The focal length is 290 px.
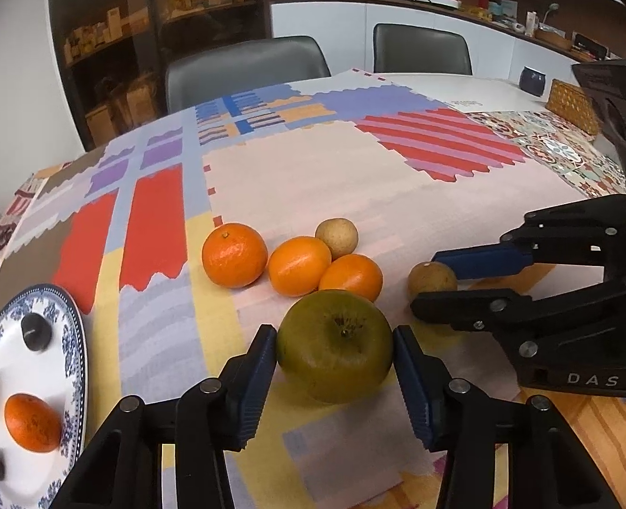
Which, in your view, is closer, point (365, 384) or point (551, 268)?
point (365, 384)

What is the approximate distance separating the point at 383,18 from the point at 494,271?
1.26 meters

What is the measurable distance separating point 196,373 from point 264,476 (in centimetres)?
6.5

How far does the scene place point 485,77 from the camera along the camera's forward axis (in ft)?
2.19

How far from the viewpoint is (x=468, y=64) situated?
2.374 ft

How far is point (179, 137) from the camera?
0.37 m

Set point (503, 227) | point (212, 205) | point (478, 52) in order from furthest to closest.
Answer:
1. point (478, 52)
2. point (212, 205)
3. point (503, 227)

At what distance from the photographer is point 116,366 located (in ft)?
0.45

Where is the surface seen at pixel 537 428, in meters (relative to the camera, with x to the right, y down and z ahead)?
(0.057, 0.046, 0.047)

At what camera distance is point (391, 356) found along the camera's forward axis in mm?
108

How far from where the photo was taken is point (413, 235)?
197mm

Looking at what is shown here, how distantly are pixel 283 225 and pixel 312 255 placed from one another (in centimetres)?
6.6

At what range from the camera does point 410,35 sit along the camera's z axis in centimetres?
67.2

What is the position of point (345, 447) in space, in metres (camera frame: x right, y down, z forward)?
(0.013, 0.087, 0.109)

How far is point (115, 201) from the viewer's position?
0.27 metres

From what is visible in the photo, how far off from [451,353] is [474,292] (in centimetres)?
4.3

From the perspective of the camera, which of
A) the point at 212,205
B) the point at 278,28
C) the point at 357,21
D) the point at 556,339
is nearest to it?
the point at 556,339

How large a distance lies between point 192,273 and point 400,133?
28.1 cm

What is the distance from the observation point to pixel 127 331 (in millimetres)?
156

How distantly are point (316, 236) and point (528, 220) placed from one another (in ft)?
0.43

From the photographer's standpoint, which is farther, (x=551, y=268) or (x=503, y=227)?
(x=503, y=227)

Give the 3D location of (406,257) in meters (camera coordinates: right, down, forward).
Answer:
(0.061, 0.002, 0.183)

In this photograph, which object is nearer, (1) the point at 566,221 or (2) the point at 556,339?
(2) the point at 556,339
